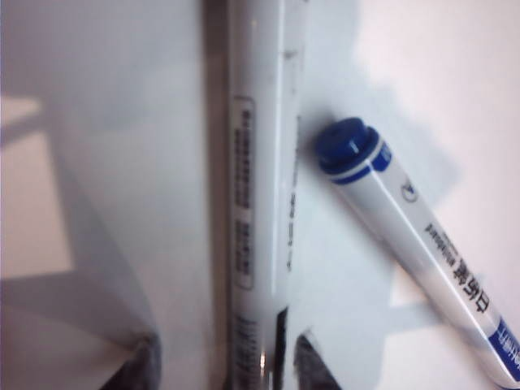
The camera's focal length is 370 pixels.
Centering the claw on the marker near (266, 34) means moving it 0.9 centimeters to the right and 7.1 centimeters up.
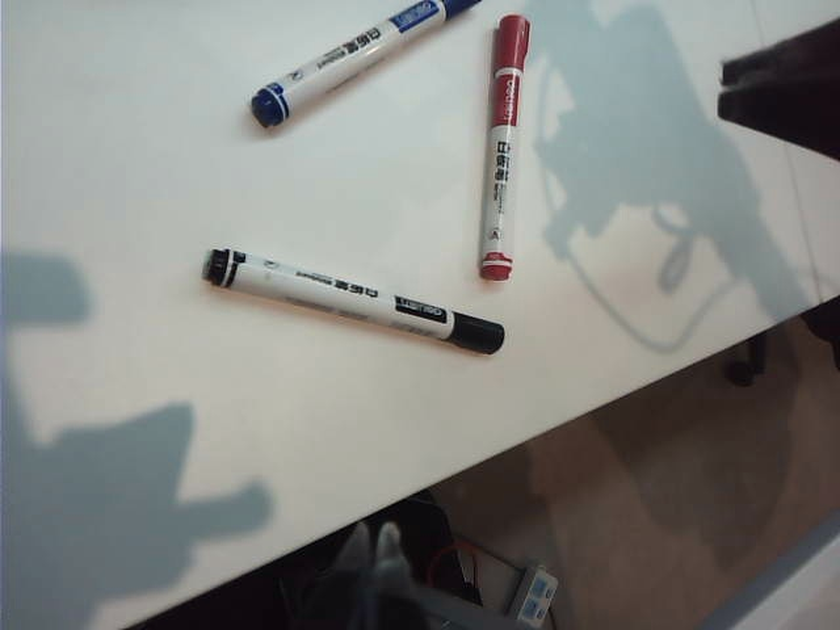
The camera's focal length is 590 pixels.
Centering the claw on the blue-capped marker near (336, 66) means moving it 3.6 centimeters to the left and 4.7 centimeters up.
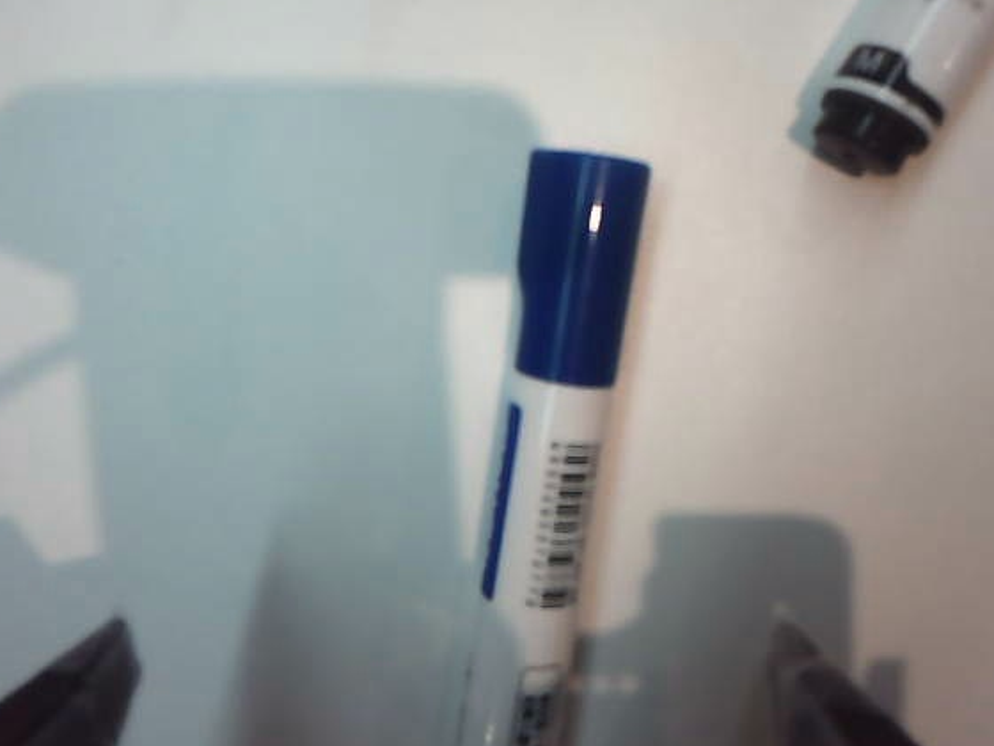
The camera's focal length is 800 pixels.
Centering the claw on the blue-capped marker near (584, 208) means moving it 1.7 centimeters to the right and 4.2 centimeters up.
